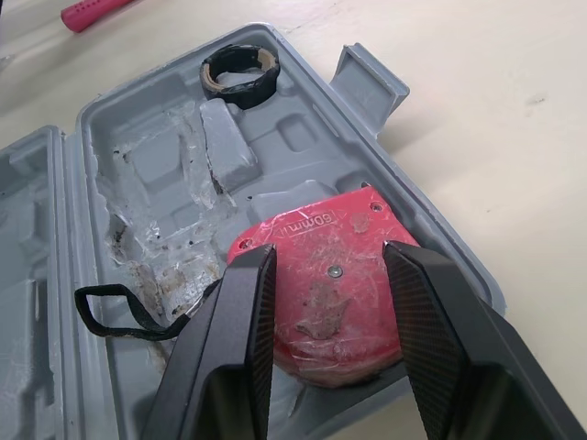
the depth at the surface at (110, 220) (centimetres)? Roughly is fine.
16 centimetres
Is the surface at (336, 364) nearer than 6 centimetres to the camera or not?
no
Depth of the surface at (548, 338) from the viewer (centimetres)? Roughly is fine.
11 centimetres
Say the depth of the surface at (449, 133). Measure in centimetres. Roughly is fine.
16 centimetres
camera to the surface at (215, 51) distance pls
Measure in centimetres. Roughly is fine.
20 centimetres
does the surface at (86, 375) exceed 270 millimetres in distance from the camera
no
